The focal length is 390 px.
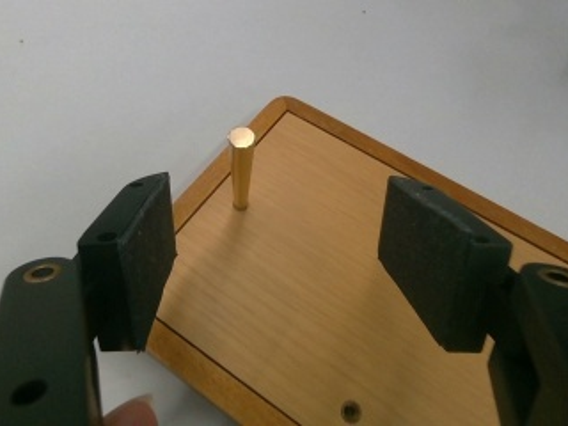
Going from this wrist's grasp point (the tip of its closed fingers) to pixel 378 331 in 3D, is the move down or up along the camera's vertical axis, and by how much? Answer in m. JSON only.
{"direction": "down", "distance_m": 0.038}

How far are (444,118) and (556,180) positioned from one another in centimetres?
6.2

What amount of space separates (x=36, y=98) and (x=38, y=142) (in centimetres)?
2.9

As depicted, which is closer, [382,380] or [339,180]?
[382,380]

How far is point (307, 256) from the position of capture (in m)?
0.142

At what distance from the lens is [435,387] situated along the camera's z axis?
0.125 m

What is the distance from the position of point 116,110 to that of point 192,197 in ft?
0.241

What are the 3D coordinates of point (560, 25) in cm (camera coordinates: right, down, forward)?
(18.7, -12.7, 27.7)

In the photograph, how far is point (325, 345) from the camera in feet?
0.420

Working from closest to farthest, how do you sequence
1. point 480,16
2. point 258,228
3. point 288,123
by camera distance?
point 258,228 < point 288,123 < point 480,16

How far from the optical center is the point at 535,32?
0.268 m

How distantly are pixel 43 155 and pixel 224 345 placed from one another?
121 mm

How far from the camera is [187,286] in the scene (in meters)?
0.130

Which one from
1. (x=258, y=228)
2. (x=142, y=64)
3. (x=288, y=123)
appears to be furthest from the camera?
(x=142, y=64)

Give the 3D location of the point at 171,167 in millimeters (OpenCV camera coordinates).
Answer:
(-52, -21, 173)

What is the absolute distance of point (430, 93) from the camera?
22.3 centimetres

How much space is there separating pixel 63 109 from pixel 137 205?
13.1 cm

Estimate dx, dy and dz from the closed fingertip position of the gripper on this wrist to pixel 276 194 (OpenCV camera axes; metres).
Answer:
(-0.004, -0.009, 0.042)

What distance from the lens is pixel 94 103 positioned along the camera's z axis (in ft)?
0.608

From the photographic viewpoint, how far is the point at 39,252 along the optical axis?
0.144 m

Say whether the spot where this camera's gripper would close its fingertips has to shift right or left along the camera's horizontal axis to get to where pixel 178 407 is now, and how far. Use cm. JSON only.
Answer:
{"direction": "left", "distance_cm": 3.6}

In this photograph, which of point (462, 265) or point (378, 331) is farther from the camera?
point (378, 331)

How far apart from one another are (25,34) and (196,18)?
0.316 feet

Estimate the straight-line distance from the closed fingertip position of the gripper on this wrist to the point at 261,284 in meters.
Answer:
0.034

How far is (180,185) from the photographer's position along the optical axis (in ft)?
0.554

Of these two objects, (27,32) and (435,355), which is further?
(27,32)

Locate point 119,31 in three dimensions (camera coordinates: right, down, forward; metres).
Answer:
(-0.095, -0.105, 0.214)
